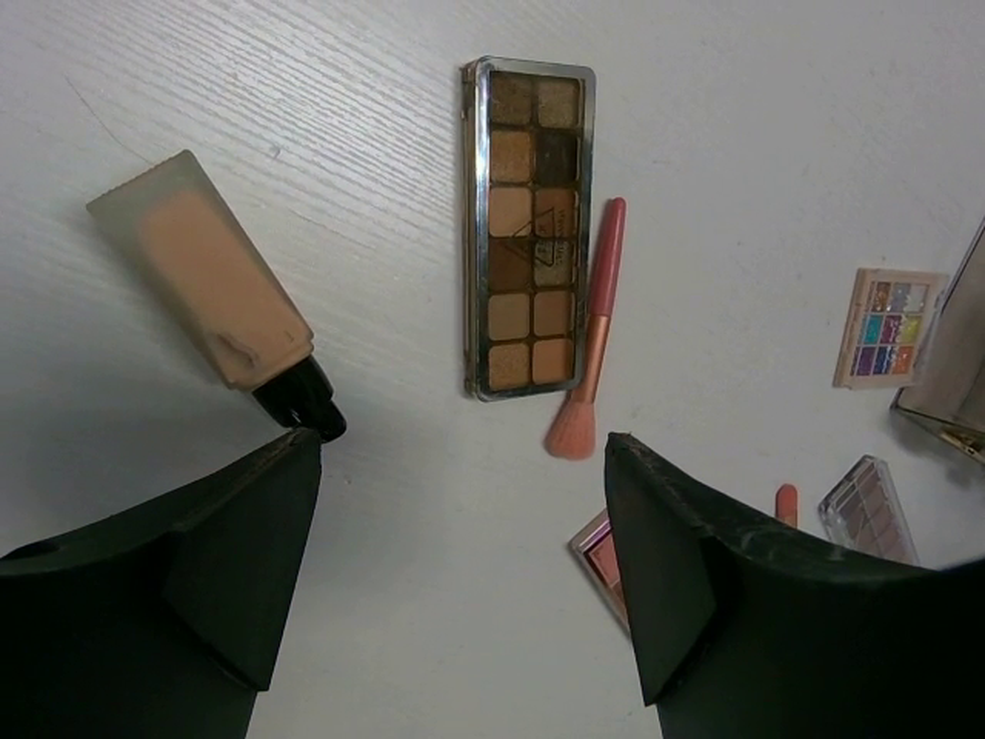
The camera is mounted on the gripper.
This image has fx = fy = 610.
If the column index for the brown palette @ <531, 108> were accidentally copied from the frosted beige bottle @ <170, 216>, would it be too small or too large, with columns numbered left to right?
too small
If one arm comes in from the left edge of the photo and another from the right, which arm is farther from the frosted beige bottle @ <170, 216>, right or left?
right
